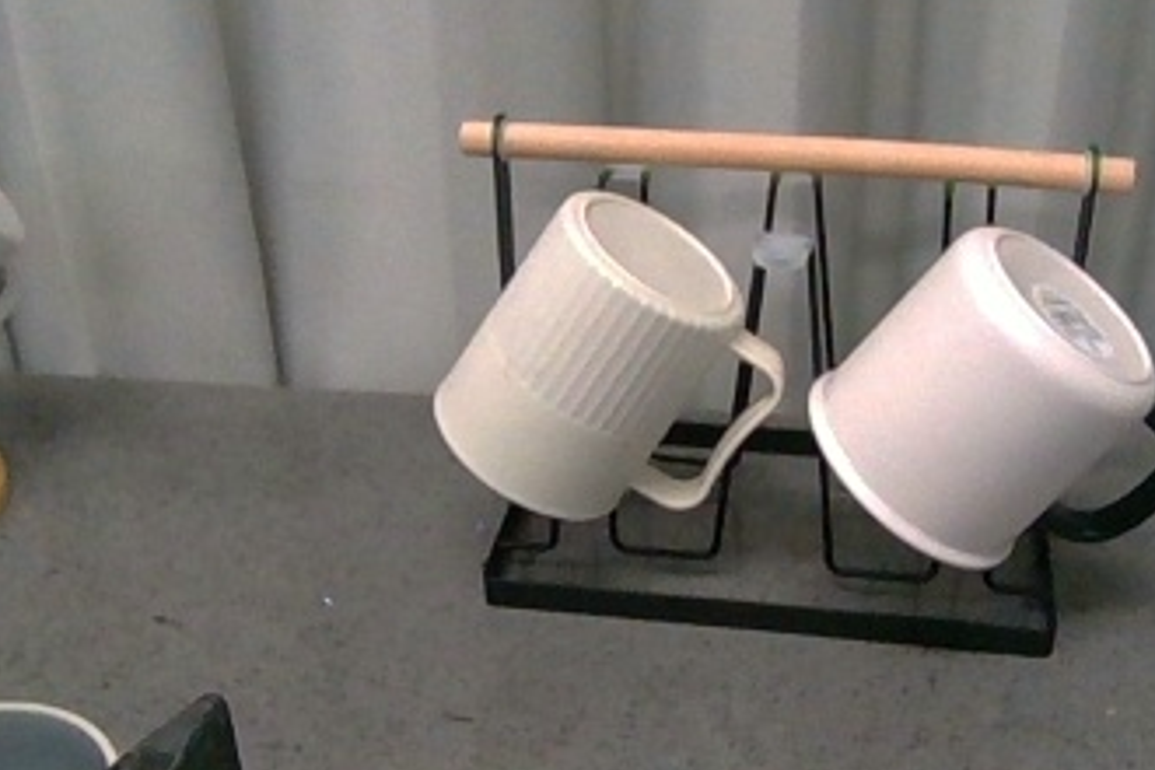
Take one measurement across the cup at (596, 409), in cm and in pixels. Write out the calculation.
Actual span ≈ 11.5 cm
Edge pixels: (530, 509), (706, 248)
Span in the image = √((706 − 530)² + (509 − 248)²) = 315 px
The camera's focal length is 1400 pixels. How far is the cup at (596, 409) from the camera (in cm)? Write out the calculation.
Depth = focal length × actual span ÷ span in the image = 1400 × 11.5 ÷ 315 = 51.1 cm
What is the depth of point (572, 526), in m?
0.596
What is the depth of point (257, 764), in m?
0.485
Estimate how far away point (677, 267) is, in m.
0.503
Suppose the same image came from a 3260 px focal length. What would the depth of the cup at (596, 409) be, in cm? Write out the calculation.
Depth = focal length × actual span ÷ span in the image = 3260 × 11.5 ÷ 315 = 119.0 cm
